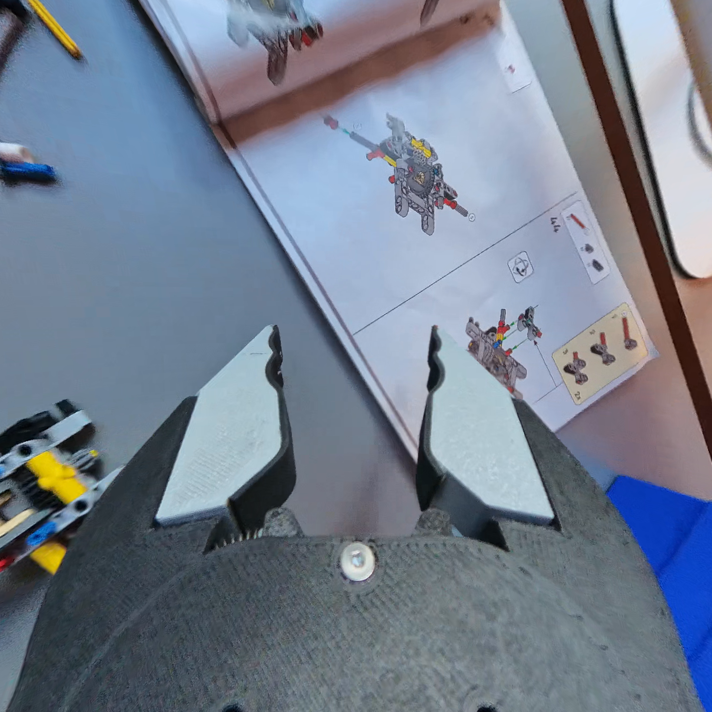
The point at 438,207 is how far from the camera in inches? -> 7.0 inches
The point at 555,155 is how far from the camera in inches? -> 7.8 inches
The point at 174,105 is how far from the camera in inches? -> 5.8 inches
